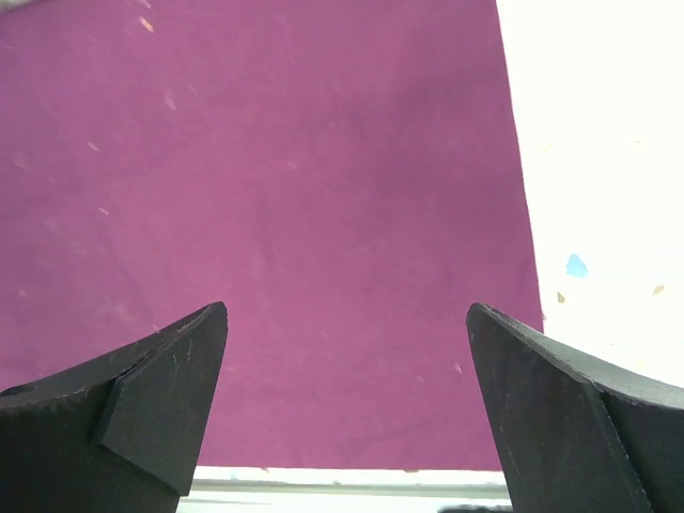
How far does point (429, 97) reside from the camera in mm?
239

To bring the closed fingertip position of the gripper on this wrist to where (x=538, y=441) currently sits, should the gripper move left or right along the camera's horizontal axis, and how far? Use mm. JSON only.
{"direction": "right", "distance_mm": 44}

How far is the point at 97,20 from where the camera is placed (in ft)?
0.869

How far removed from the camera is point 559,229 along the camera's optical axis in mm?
253

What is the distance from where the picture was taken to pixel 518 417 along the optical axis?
4.17 inches

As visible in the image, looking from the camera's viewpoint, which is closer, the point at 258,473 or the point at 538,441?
the point at 538,441

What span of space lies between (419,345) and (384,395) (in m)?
0.058

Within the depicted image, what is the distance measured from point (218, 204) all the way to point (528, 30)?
0.219 m

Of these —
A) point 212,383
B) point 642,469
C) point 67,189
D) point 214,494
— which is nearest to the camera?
point 642,469

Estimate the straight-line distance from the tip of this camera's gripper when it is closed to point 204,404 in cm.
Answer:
5.4

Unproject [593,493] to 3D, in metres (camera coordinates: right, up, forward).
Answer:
(0.044, -0.041, 0.075)

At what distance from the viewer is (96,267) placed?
35.4cm

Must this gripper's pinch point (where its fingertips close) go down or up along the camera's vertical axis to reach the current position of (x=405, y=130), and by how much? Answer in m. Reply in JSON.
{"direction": "up", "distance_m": 0.096}

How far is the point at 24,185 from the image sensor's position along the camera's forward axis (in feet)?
1.099

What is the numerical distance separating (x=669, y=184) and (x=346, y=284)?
0.202 meters

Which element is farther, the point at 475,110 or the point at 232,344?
the point at 232,344

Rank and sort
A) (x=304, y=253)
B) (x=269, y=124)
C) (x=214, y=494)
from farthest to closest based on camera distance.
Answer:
(x=214, y=494)
(x=304, y=253)
(x=269, y=124)

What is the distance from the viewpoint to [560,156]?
236mm

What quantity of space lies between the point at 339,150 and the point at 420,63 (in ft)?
0.224

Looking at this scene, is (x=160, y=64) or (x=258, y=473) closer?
(x=160, y=64)

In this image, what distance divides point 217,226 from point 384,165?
0.433ft

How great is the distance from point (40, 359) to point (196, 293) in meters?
0.224

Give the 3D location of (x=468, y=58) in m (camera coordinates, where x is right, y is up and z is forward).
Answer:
(0.064, 0.111, 0.226)

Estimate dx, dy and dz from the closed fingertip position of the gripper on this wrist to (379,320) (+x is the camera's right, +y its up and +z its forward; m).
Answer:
(0.023, -0.024, 0.158)

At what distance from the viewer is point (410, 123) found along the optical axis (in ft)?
0.810

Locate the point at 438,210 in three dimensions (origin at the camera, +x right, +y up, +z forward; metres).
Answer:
(0.055, 0.033, 0.264)

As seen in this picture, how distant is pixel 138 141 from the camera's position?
0.294m
